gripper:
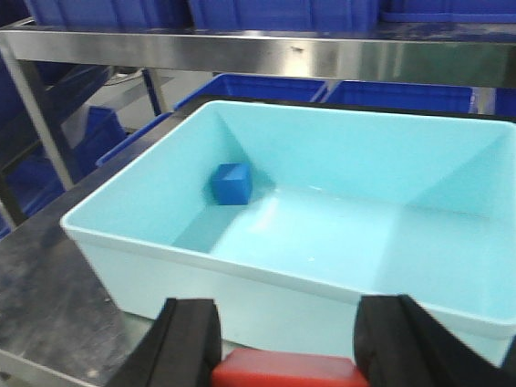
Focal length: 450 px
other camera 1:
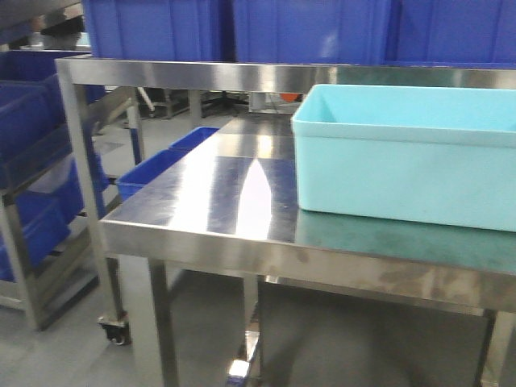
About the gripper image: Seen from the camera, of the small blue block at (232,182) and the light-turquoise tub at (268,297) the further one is the small blue block.
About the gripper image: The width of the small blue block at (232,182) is 4.7 cm.
